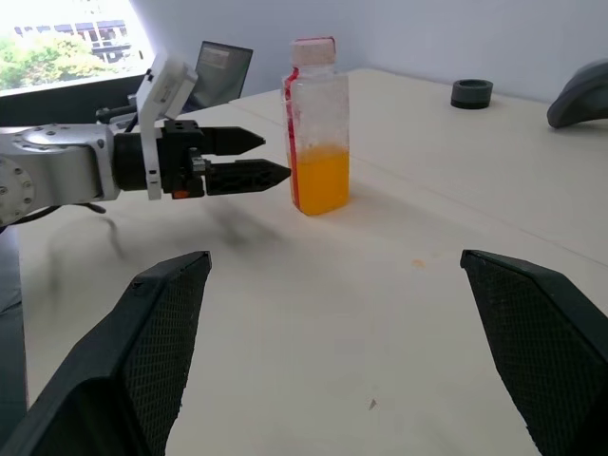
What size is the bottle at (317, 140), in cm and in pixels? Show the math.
Physical span ~ 16.1 cm
Edges: (314, 38), (320, 214)
Apparent span = sqrt((320 - 314)**2 + (214 - 38)**2) = 176 px
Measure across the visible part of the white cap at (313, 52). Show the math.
Physical span ~ 2.1 cm
Edges: (312, 38), (314, 64)
Apparent span = sqrt((314 - 312)**2 + (64 - 38)**2) = 26 px
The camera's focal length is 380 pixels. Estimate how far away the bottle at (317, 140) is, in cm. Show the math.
Distance = focal length * physical span / apparent span = 380 * 16.1 / 176 = 34.8 cm
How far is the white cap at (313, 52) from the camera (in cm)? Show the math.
Distance = focal length * physical span / apparent span = 380 * 2.1 / 26 = 30.7 cm
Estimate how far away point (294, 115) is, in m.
0.323
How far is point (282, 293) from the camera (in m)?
0.292
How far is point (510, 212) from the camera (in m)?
0.363
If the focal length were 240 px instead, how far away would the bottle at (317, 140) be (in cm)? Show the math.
Distance = focal length * physical span / apparent span = 240 * 16.1 / 176 = 22.0 cm
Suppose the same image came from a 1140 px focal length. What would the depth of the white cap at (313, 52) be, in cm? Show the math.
Distance = focal length * physical span / apparent span = 1140 * 2.1 / 26 = 92.1 cm
